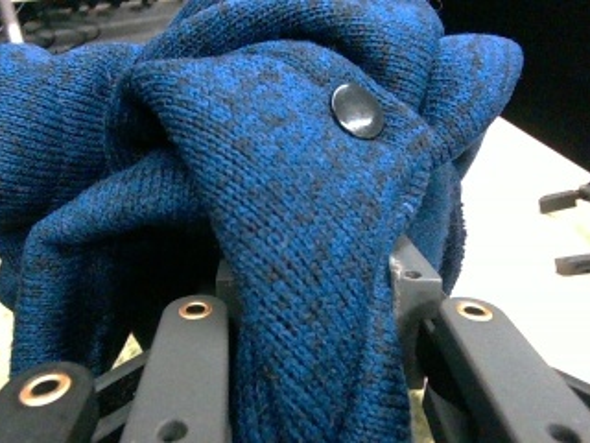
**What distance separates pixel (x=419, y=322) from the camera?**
~0.077 meters.

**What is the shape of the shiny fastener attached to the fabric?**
The fastener is round.

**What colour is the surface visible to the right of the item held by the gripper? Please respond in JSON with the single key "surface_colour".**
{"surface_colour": "white"}

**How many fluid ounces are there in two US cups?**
There are 16 US fluid ounces in two US cups.

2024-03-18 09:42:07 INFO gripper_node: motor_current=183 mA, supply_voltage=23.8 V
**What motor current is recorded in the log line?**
183 mA

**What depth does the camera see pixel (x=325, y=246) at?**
~0.065 meters.

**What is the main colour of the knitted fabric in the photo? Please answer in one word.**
Blue

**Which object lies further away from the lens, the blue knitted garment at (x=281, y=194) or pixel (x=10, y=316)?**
Pixel (x=10, y=316).

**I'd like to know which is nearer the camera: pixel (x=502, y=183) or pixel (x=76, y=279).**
Pixel (x=76, y=279).

